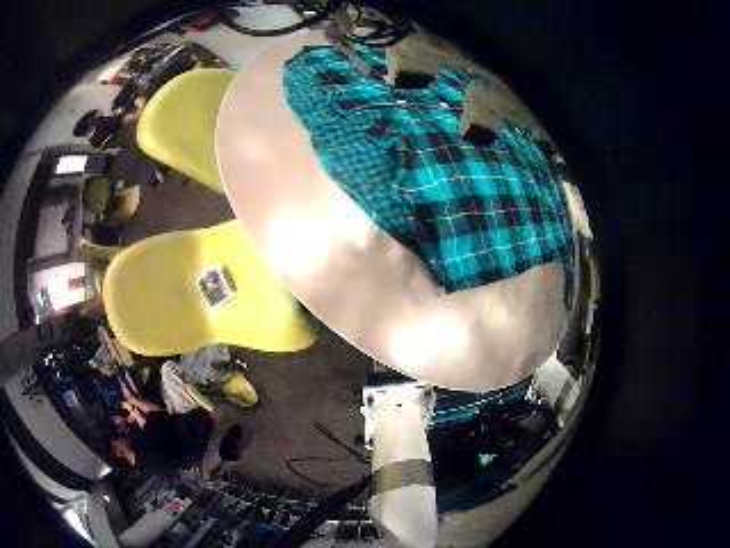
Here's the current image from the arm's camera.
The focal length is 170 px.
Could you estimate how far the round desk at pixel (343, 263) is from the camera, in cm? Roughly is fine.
19
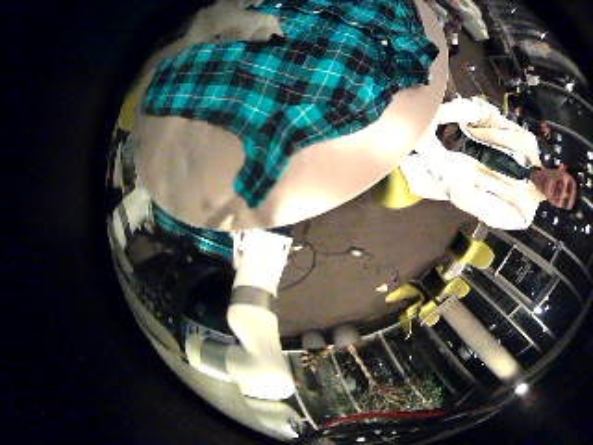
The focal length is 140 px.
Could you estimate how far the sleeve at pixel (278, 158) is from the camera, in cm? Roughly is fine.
18
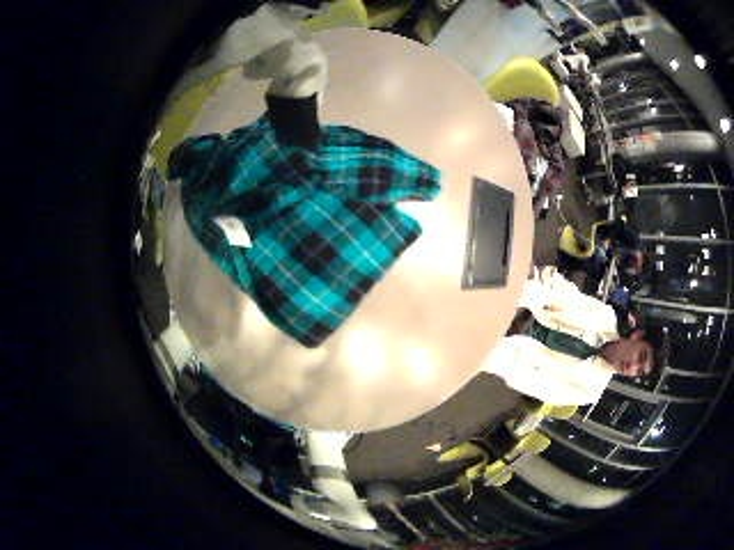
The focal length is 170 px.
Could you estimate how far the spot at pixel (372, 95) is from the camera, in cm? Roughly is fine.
23
